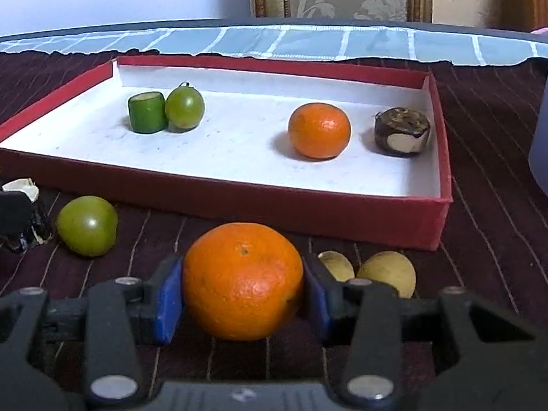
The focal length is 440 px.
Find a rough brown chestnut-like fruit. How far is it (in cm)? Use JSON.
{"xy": [401, 131], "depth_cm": 28.3}
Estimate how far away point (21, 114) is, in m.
0.337
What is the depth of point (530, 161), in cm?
27.2
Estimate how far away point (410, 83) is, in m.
0.352
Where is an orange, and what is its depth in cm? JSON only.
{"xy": [242, 274], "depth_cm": 12.0}
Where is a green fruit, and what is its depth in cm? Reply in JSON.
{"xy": [85, 224], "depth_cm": 22.0}
